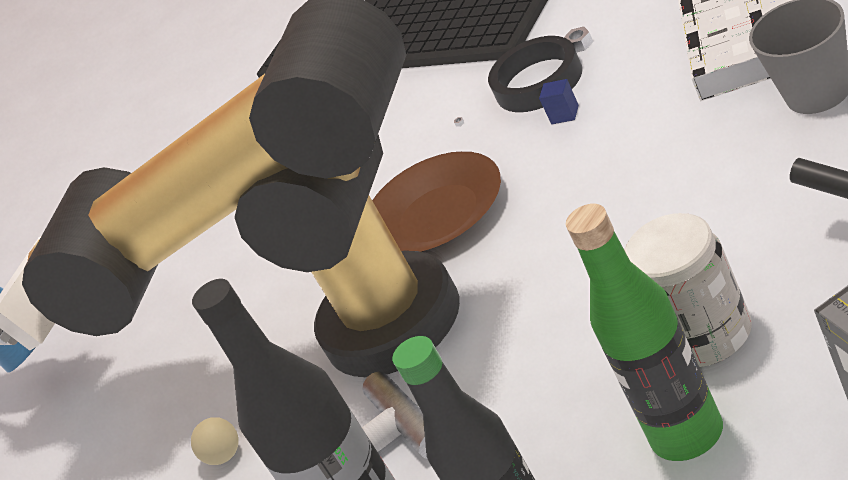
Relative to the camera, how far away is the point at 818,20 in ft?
5.00

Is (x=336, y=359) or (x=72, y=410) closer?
(x=336, y=359)

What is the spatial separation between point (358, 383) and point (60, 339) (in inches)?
16.41

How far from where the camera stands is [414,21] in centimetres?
191.3

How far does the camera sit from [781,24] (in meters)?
1.53

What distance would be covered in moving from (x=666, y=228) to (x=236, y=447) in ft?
1.46

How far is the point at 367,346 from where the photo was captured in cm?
147.5

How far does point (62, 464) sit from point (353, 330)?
32.7 cm

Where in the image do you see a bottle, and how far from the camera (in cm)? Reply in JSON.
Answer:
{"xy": [456, 421], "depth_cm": 114.7}

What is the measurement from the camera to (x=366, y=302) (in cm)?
146.9

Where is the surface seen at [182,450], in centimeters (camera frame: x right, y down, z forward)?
(-22.4, 19.6, 153.1)

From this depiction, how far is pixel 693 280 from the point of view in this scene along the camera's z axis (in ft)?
4.19

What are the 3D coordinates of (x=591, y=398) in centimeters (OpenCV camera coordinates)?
(13.8, 13.1, 136.1)

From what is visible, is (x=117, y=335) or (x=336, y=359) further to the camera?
(x=117, y=335)

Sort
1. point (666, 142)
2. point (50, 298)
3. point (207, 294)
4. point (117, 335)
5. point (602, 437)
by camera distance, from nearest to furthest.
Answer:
point (207, 294) → point (602, 437) → point (50, 298) → point (666, 142) → point (117, 335)

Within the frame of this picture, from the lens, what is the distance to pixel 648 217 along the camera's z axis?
1503 mm

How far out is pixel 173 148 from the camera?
140.2cm

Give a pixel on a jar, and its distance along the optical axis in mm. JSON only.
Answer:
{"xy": [694, 283], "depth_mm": 1276}

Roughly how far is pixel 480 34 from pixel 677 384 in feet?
2.31
